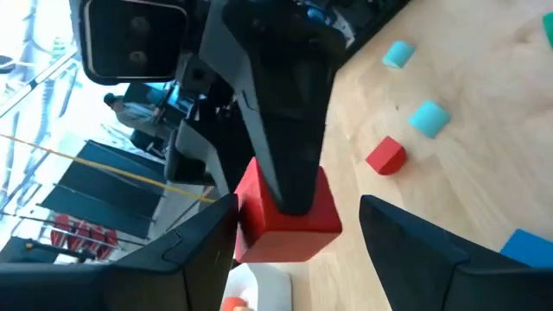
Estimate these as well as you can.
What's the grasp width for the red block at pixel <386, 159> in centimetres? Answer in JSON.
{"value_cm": 3.7}
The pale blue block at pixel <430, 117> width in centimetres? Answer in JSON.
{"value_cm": 3.0}
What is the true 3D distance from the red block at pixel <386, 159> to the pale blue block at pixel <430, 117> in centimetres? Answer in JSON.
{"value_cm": 6.0}
